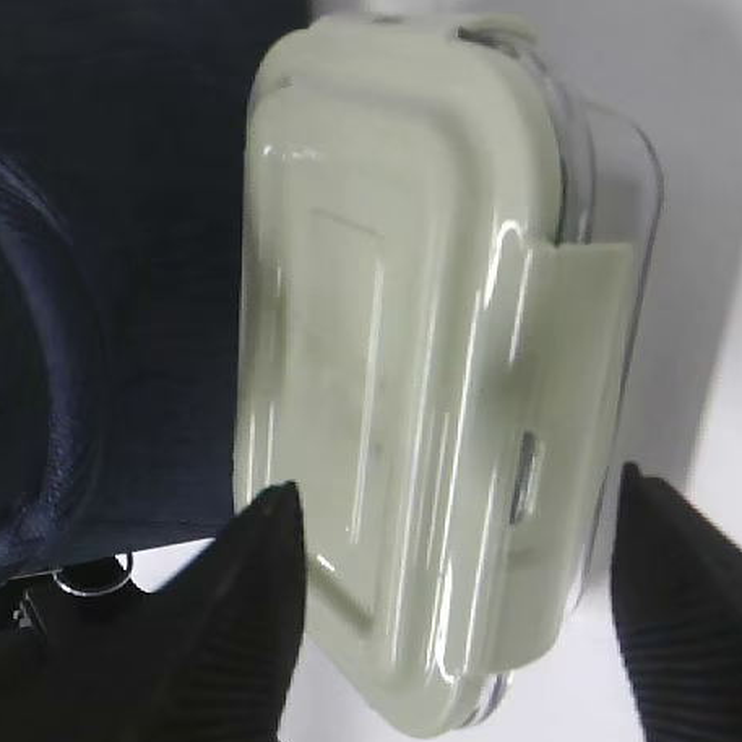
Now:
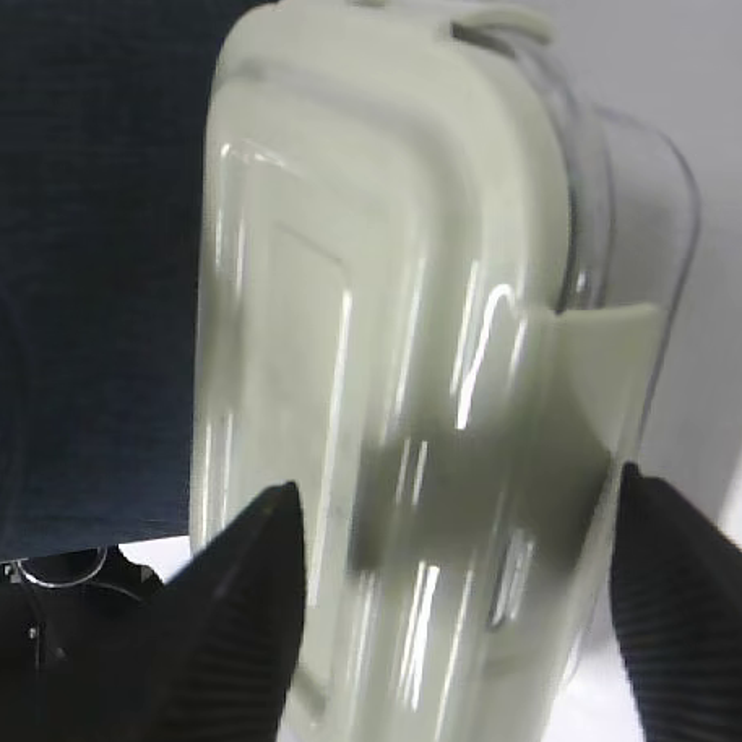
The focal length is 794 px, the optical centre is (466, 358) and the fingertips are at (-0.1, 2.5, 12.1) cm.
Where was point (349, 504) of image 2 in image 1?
[389, 438]
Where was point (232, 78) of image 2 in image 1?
[271, 93]
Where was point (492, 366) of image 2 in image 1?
[505, 295]
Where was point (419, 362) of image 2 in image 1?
[445, 305]
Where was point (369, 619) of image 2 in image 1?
[410, 529]
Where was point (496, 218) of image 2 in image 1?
[503, 175]
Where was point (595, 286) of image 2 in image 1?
[583, 226]
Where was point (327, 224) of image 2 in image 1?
[360, 203]
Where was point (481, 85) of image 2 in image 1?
[486, 72]
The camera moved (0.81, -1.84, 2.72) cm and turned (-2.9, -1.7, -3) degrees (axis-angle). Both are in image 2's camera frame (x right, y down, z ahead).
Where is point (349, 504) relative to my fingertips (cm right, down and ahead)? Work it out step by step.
Same point in image 1: (389, 438)
Lens distortion: small
With the camera's turn undone = (389, 438) rotated by (2.9, 1.7, 3) degrees = (410, 394)
Disparity in y = 394 - 504 = -110 px
Pixels from centre = 394 - 358 = 36 px
Depth = (focal length * move down - pixels from centre * move ahead) / disparity = (794 * (-1.84) - 36 * 2.72) / (-110) = (-1460.96 - 97.92) / (-110) = -1558.88 / (-110) = 14.2 cm
Right of the camera = (x - centre x) * depth / focal length = (349 - 466) * 14.2 / 794 = -2.1 cm
Down from the camera = (y - centre y) * depth / focal length = (504 - 358) * 14.2 / 794 = 2.6 cm
Offset = (right, down, depth) - fingertips = (-2.1, 2.6, 14.2) - (-0.1, 2.5, 12.1) = (-2.0, 0.1, 2.1) cm
Between the fingers? no
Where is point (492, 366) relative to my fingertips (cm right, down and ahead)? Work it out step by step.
Same point in image 1: (505, 295)
Lens distortion: small
With the camera's turn undone = (505, 295) rotated by (2.9, 1.7, 3) degrees = (533, 257)
Disparity in y = 257 - 366 = -109 px
Pixels from centre = 257 - 358 = -101 px
Depth = (focal length * move down - pixels from centre * move ahead) / disparity = (794 * (-1.84) - (-101) * 2.72) / (-109) = (-1460.96 - (-274.72)) / (-109) = -1186.24 / (-109) = 10.9 cm
Right of the camera = (x - centre x) * depth / focal length = (492 - 466) * 10.9 / 794 = 0.4 cm
Down from the camera = (y - centre y) * depth / focal length = (366 - 358) * 10.9 / 794 = 0.1 cm
Offset = (right, down, depth) - fingertips = (0.4, 0.1, 10.9) - (-0.1, 2.5, 12.1) = (0.5, -2.4, -1.2) cm
Between the fingers? no
